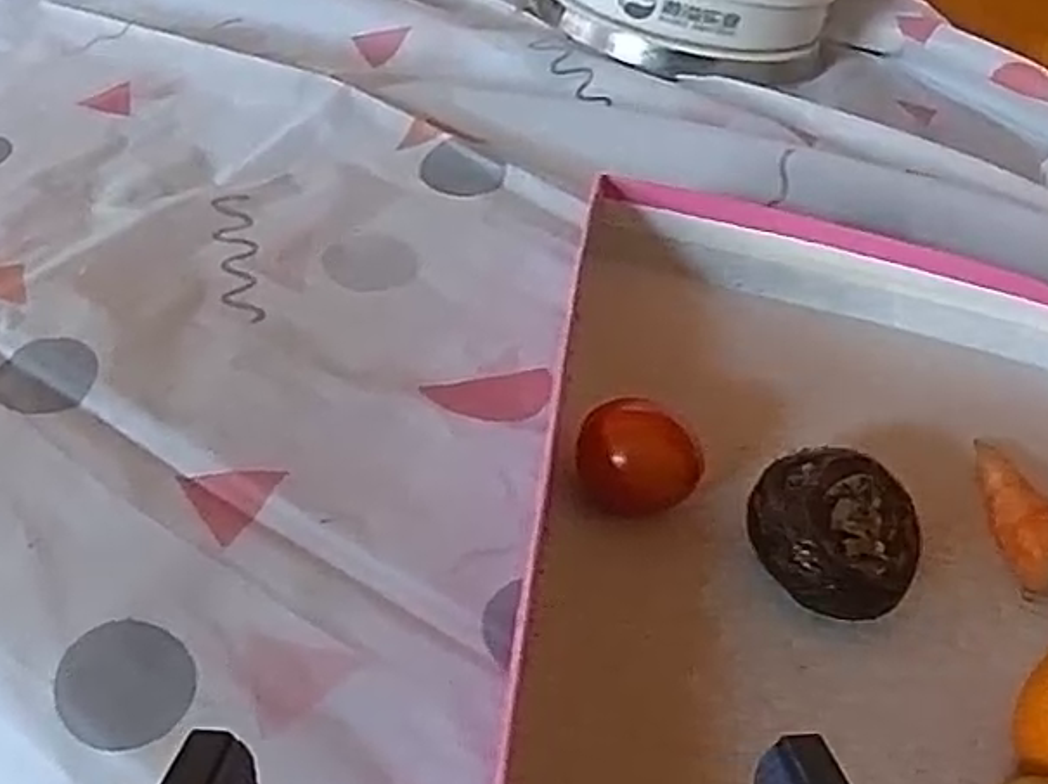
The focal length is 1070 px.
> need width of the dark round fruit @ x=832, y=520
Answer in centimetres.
I'd say 4.4 centimetres.
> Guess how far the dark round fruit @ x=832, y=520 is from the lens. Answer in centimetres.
Roughly 24.1 centimetres.
